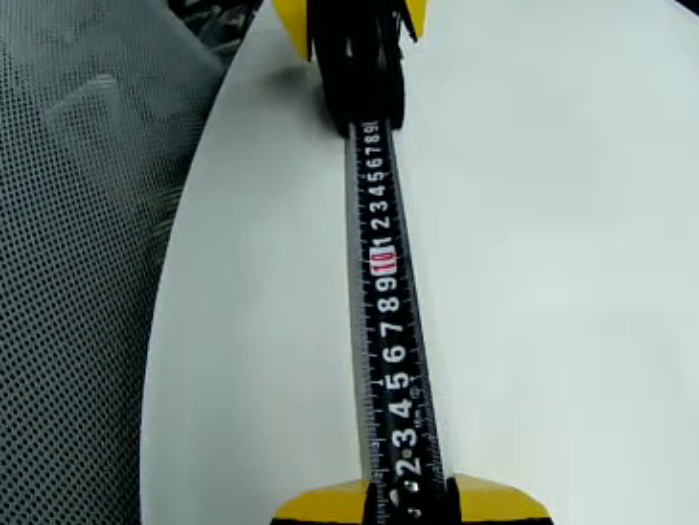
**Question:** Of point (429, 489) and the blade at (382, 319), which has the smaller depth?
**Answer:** point (429, 489)

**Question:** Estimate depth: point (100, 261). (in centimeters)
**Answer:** 19.4 centimeters, roughly.

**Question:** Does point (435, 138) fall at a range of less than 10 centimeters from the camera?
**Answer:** No.

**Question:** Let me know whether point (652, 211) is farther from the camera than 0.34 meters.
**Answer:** No.

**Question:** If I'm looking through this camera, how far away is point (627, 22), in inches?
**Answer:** The depth is 11.3 inches.

